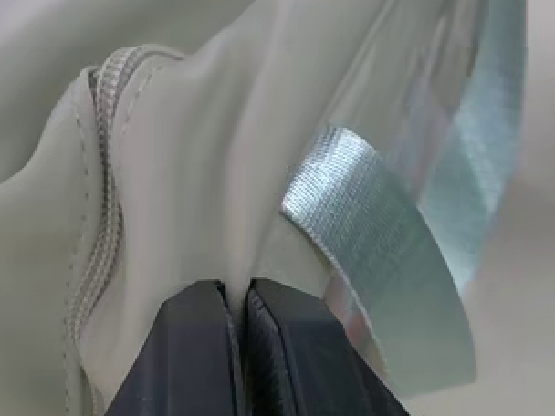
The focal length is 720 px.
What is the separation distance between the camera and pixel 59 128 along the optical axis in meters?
0.116

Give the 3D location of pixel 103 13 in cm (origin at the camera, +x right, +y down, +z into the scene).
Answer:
(-3.7, -4.1, 15.2)

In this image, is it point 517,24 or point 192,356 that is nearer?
point 192,356

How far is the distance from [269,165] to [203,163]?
1.0cm

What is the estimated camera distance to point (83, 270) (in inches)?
4.49

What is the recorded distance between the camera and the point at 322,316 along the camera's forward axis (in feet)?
0.276

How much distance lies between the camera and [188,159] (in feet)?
0.361

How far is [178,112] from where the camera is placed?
0.370ft

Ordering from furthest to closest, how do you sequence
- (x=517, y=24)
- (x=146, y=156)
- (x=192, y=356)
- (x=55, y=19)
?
(x=517, y=24) > (x=55, y=19) > (x=146, y=156) > (x=192, y=356)

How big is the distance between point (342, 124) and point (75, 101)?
1.86 inches

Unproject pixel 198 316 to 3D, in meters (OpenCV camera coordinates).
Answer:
(-0.009, 0.013, 0.083)

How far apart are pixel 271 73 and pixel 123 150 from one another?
0.093 ft

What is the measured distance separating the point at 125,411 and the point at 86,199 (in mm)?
54

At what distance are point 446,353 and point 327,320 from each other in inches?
3.37

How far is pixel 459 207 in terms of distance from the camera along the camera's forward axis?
0.238 meters

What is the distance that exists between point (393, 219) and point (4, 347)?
7.2 centimetres

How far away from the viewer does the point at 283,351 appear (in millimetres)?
76

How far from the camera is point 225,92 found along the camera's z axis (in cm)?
11.7

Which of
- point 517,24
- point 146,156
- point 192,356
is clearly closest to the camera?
point 192,356

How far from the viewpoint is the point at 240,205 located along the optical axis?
10.8cm

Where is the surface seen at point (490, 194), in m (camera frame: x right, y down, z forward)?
(0.067, -0.004, 0.244)

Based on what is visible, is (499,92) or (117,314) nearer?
(117,314)

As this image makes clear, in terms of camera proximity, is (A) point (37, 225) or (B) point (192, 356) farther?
(A) point (37, 225)
